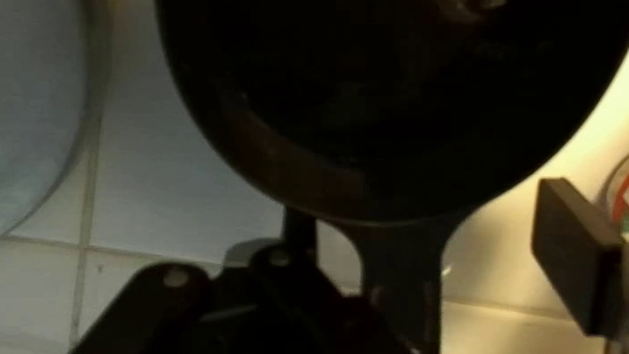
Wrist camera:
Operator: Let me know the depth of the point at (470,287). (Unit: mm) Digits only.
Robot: 232
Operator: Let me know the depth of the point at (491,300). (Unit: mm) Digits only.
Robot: 237
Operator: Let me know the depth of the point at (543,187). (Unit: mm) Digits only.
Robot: 162
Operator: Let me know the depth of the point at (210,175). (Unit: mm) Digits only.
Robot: 195
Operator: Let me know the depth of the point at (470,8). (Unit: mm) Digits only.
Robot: 158
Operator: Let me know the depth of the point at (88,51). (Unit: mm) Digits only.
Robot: 141
